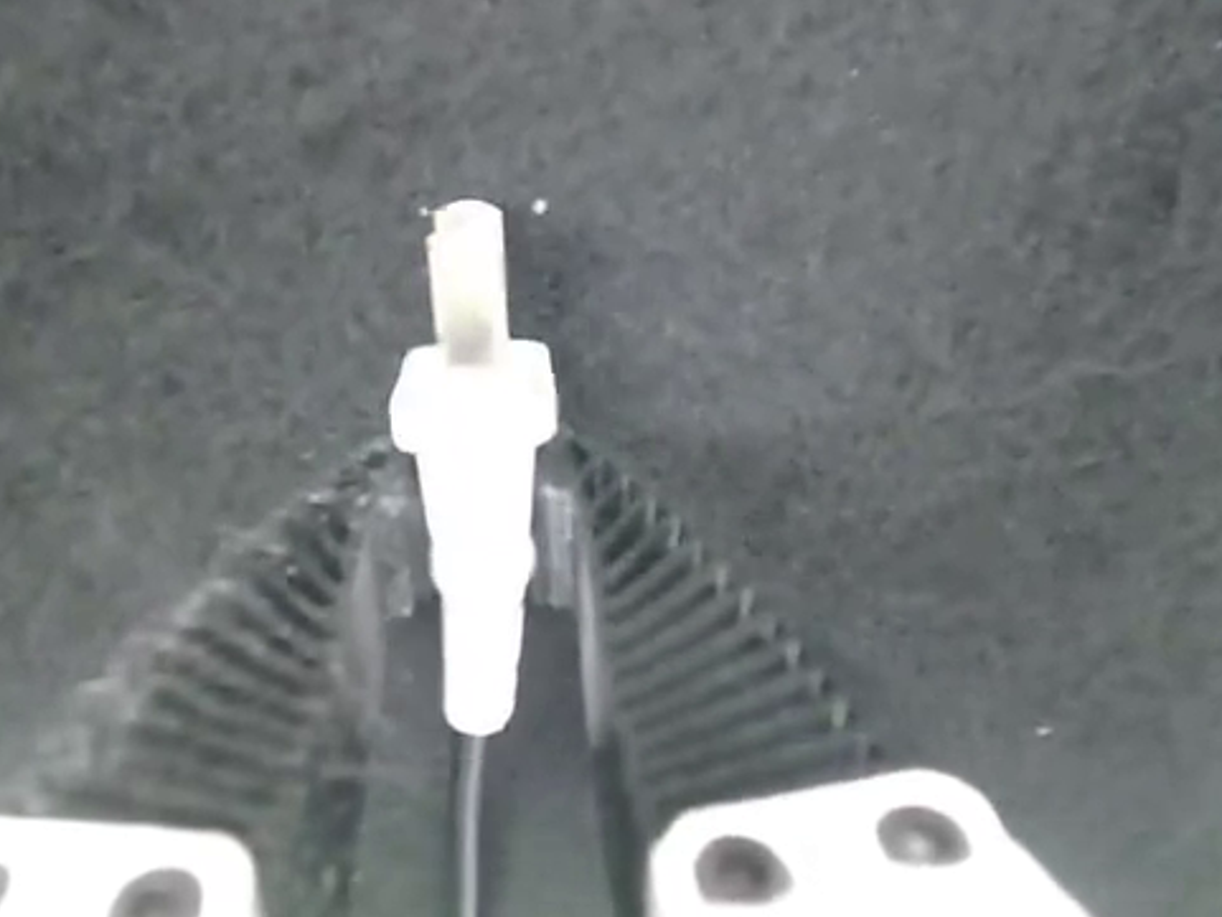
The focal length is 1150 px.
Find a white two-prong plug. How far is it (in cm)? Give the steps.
Pixel: (473, 387)
Opposite edges: (473, 201), (473, 735)
Span in pixels = 735 - 201 = 534 px
Actual span ≈ 5.6 cm
Distance = focal length × actual span / span in pixels = 1150 × 5.6 / 534 = 12.1 cm
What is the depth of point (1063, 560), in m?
0.134
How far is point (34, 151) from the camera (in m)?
0.114
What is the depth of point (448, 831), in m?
0.136
